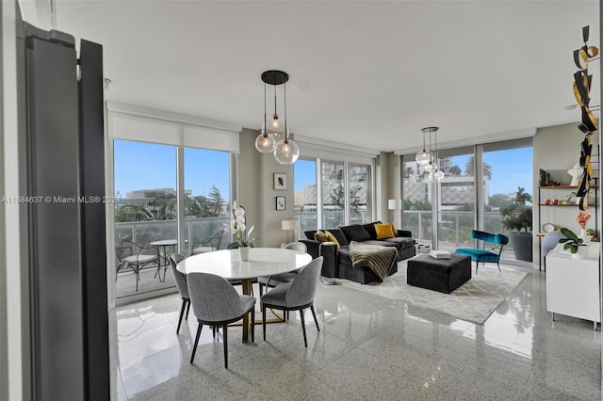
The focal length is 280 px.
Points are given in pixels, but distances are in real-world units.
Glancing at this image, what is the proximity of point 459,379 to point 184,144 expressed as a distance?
433 centimetres

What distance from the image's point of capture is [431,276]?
4.12 meters

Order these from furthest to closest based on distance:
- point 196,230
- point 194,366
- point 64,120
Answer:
point 196,230 > point 194,366 > point 64,120

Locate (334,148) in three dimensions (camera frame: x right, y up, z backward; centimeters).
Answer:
(76, 122, -647)

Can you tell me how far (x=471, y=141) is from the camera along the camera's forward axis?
19.7ft

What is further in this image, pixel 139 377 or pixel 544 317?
pixel 544 317

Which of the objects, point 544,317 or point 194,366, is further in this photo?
point 544,317

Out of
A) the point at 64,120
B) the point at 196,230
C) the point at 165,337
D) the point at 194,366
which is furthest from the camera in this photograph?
the point at 196,230

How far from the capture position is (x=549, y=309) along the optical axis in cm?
308

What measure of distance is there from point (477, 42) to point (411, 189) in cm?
549

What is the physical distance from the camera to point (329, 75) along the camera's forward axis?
9.38 ft

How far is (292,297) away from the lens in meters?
2.58

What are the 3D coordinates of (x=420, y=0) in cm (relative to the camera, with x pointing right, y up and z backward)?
(78, 131, -181)

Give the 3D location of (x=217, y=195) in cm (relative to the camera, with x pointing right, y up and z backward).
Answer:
(-144, 9, -472)

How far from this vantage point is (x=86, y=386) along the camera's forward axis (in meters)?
0.49

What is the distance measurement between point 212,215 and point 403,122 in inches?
142

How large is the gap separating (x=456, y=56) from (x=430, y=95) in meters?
0.97

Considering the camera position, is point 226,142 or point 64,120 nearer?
point 64,120

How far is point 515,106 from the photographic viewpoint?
3896mm

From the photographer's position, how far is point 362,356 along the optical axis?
2.46 metres

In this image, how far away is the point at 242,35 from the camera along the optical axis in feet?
7.09

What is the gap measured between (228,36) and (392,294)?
372 centimetres

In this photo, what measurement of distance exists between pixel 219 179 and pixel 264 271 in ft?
8.82
